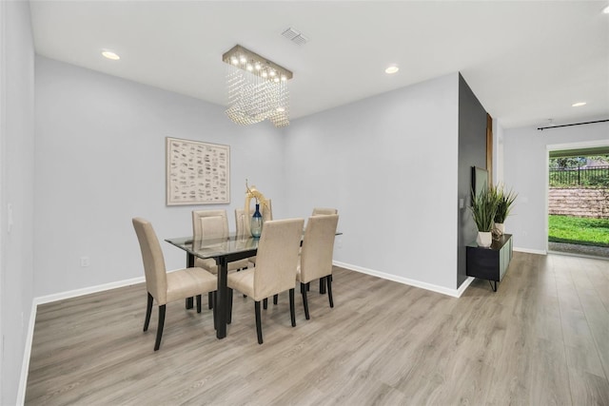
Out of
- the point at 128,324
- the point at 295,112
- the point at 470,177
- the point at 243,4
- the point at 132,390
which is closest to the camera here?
the point at 132,390

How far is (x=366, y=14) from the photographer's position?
2.12 meters

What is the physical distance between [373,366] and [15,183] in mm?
2452

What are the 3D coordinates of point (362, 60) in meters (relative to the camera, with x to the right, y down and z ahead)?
(0.61, -1.52, 2.84)

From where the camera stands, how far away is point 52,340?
211 centimetres

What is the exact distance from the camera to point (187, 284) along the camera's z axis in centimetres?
214

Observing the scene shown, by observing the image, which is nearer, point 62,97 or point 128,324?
point 128,324

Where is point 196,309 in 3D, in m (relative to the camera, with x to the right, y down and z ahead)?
(-1.10, 1.08, 2.70)

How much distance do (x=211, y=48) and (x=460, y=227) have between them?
340 centimetres

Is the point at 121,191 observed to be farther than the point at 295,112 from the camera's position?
No

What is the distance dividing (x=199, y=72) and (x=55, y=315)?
2.92 metres

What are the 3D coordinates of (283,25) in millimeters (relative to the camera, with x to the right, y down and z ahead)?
(-182, -1515, 2264)

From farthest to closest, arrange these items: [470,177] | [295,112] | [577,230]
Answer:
1. [577,230]
2. [295,112]
3. [470,177]

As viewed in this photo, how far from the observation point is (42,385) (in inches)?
64.3

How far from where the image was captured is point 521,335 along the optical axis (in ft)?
7.44

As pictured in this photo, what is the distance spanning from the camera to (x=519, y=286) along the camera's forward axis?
3.45 metres

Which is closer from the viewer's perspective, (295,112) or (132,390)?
(132,390)

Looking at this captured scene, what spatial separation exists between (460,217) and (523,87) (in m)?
1.97

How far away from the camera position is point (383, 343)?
214 centimetres

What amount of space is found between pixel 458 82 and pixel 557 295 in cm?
278

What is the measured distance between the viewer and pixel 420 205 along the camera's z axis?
3.39 m

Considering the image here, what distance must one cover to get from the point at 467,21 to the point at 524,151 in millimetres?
4601

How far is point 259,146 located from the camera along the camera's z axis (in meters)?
4.86
